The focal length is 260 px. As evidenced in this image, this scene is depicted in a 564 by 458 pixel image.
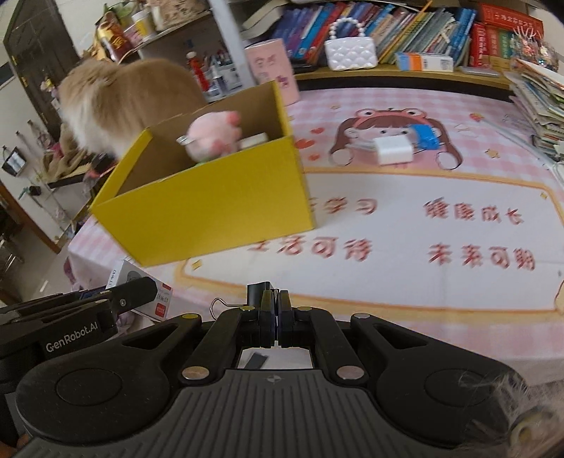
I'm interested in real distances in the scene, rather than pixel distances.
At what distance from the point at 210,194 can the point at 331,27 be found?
56.7cm

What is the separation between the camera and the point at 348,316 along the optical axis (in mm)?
217

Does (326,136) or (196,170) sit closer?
(196,170)

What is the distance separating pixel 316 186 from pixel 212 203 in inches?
5.91

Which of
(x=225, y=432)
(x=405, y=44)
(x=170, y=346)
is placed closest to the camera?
(x=225, y=432)

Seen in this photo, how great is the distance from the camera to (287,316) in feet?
0.33

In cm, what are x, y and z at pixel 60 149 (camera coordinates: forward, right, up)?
(92.5, -104.6, 41.5)

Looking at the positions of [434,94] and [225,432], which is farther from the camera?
[434,94]

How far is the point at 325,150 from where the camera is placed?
1.292ft

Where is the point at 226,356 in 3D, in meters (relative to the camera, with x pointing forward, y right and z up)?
(0.065, -0.012, -0.033)

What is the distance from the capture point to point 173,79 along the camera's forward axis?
0.45 m

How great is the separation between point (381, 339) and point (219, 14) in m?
0.76

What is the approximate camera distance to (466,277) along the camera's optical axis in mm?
199

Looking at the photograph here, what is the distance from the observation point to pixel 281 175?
236 millimetres

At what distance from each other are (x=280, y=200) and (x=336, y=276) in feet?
0.30

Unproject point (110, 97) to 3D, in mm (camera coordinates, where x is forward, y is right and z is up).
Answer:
(400, -324, 272)

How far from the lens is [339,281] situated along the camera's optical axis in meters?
0.24

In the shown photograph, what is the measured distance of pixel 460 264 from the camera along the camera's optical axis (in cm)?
20.9

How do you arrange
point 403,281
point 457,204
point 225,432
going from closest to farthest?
point 225,432, point 403,281, point 457,204

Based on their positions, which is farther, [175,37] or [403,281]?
[175,37]

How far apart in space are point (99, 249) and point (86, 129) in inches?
10.33

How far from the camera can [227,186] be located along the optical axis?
0.24 meters

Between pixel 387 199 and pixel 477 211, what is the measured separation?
116mm
